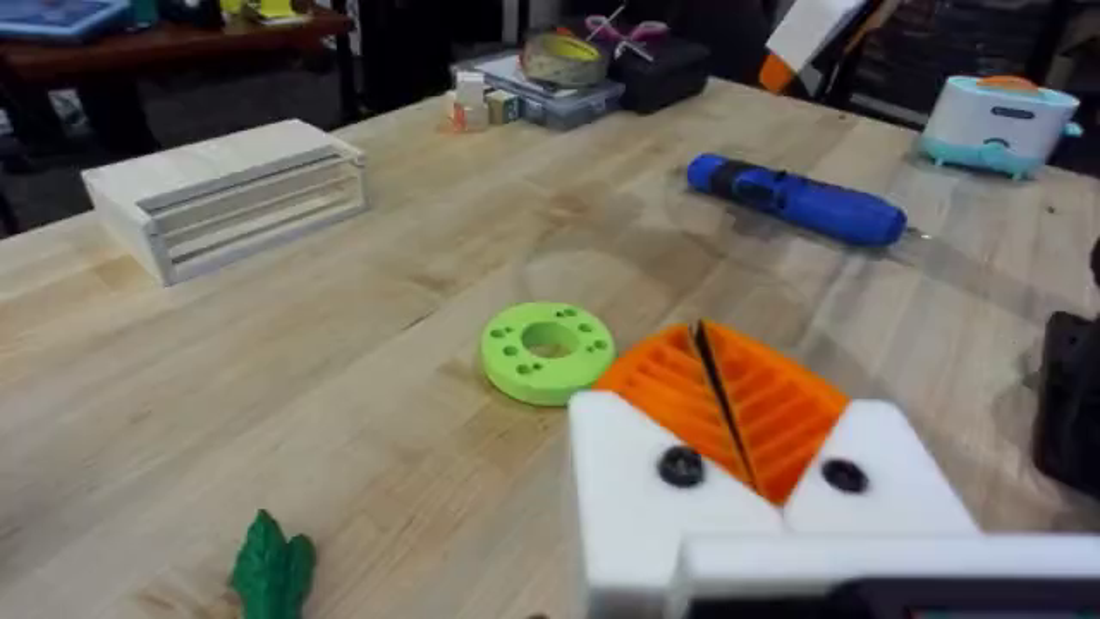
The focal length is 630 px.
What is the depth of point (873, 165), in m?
0.733
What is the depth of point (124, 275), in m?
0.467
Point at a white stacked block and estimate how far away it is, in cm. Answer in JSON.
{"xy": [226, 195], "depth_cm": 48.7}
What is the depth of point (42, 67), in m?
1.112
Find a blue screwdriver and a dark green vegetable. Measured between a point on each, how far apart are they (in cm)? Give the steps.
Blue screwdriver: at (800, 195), depth ≈ 58.0 cm
Dark green vegetable: at (272, 564), depth ≈ 27.1 cm
Gap across the image ≈ 41.7 cm
Depth gap = 58.0 − 27.1 = 30.9 cm
Distance = √(gap across the image² + depth gap²) = √(41.7² + 30.9²) = 51.9 cm
